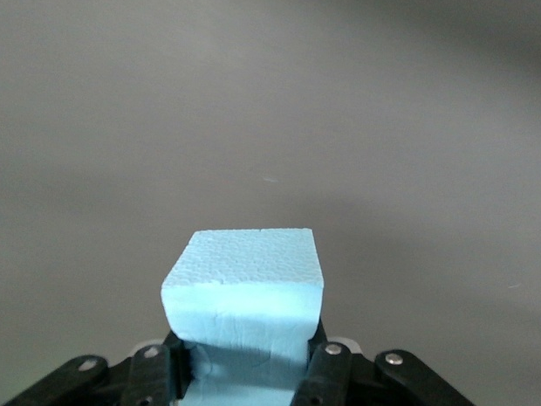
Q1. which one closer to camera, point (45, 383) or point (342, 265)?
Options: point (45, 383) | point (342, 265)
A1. point (45, 383)

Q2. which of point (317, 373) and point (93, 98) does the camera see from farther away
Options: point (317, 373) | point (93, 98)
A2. point (93, 98)

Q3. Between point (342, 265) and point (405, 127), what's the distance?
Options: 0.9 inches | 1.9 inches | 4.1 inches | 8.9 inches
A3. 8.9 inches

